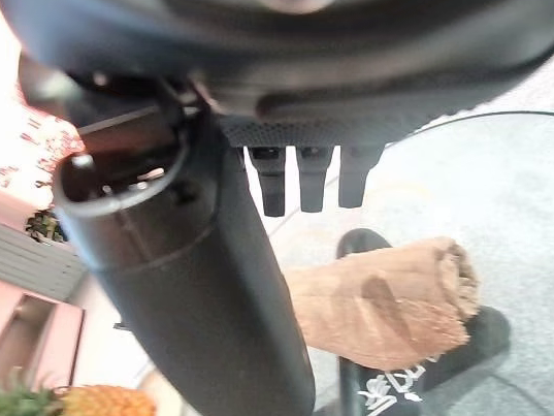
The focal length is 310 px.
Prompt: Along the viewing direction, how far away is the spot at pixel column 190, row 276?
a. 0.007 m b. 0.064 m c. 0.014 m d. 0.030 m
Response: b

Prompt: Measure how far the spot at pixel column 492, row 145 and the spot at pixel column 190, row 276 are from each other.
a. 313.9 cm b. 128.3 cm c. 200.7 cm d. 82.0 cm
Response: d

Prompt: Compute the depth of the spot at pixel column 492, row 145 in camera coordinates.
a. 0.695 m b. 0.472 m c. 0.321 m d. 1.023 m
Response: a

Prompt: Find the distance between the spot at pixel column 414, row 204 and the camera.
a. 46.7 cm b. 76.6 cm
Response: b

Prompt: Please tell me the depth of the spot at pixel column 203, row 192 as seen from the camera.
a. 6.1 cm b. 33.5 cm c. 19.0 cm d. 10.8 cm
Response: a

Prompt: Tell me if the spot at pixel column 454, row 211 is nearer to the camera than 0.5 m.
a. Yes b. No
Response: b

